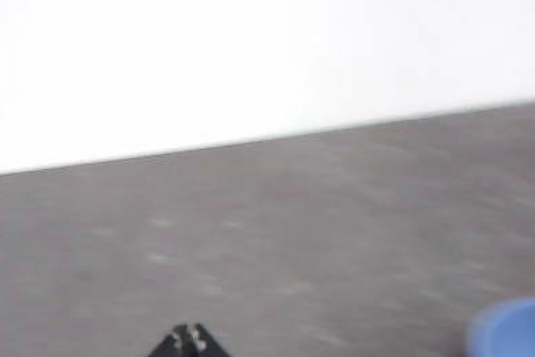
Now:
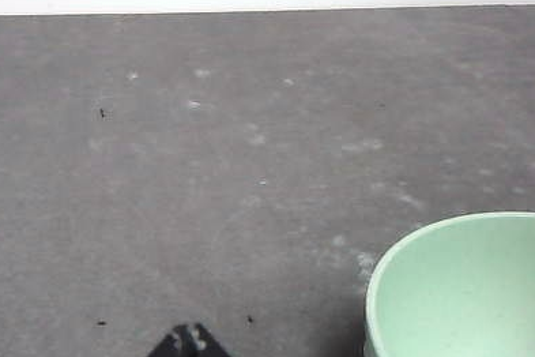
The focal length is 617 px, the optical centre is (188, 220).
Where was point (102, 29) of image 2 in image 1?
[71, 181]
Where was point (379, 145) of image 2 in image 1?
[304, 286]
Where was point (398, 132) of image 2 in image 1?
[318, 270]
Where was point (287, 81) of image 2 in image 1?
[229, 223]
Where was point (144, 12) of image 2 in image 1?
[106, 159]
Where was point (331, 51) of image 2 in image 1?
[264, 186]
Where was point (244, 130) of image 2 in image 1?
[195, 280]
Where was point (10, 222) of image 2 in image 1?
out of view
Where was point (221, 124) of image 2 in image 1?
[177, 276]
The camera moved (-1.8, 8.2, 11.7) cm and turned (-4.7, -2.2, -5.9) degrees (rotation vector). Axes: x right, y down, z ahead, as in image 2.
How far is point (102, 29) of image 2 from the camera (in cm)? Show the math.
Same point in image 1: (71, 181)
Lens distortion: small
With the camera's turn undone = (71, 181) rotated by (4.7, 2.2, 5.9) degrees = (102, 120)
Parallax in y = 120 - 29 = 91 px
Pixels from centre = 120 - 220 = -100 px
Depth = (focal length * move down - pixels from centre * move ahead) / parallax = (617 * 8.2 - (-100) * 11.7) / 91 = (5059.4 - (-1170)) / 91 = 6229.4 / 91 = 68.5 cm
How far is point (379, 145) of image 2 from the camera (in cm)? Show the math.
Same point in image 1: (304, 286)
Lens distortion: small
With the camera's turn undone = (304, 286) rotated by (4.7, 2.2, 5.9) degrees = (323, 248)
Parallax in y = 248 - 145 = 103 px
Pixels from centre = 248 - 220 = 28 px
Depth = (focal length * move down - pixels from centre * move ahead) / parallax = (617 * 8.2 - 28 * 11.7) / 103 = (5059.4 - 327.6) / 103 = 4731.8 / 103 = 45.9 cm
